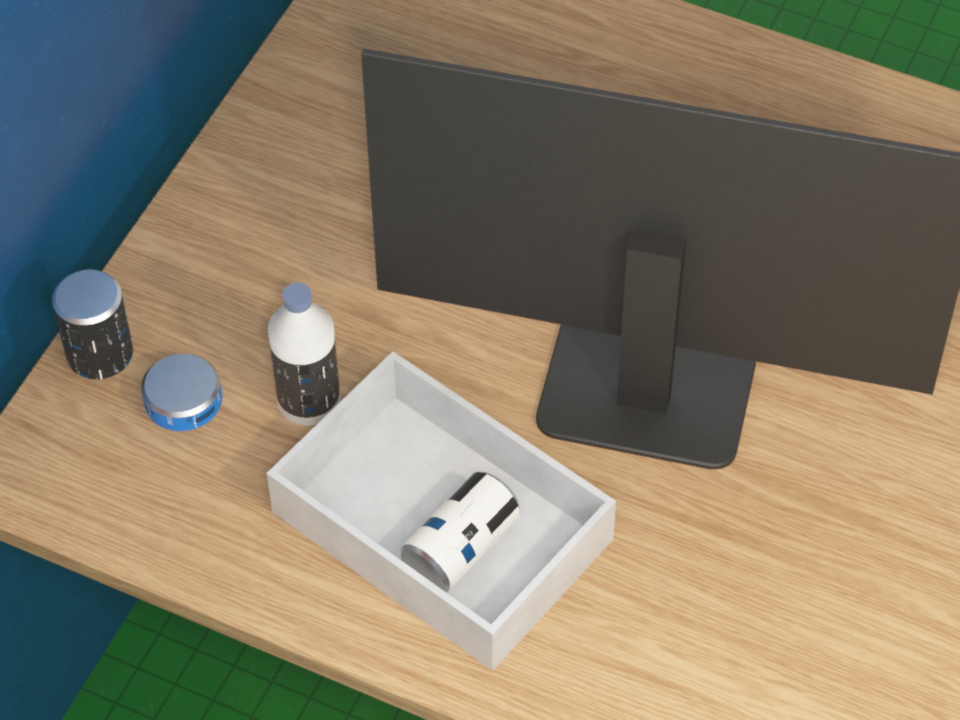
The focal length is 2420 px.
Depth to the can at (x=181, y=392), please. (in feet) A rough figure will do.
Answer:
9
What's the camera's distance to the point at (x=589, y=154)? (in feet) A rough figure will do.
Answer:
8
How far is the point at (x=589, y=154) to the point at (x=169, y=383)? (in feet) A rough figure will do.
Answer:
2
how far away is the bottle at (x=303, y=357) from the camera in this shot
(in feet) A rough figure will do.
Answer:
8
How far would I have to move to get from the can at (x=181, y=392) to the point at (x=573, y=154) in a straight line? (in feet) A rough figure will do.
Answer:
2
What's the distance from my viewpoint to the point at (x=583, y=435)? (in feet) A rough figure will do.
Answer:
9
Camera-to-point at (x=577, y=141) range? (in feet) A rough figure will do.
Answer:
8
